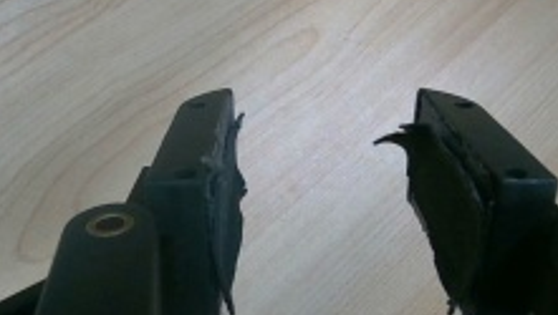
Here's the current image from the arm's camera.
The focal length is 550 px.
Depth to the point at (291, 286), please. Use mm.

201

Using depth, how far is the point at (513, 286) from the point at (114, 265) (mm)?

58

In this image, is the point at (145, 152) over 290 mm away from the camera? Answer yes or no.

No

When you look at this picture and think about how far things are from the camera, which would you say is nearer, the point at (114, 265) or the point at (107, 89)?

point at (114, 265)

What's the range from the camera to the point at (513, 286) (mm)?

83

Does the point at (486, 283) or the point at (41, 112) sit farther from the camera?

point at (41, 112)

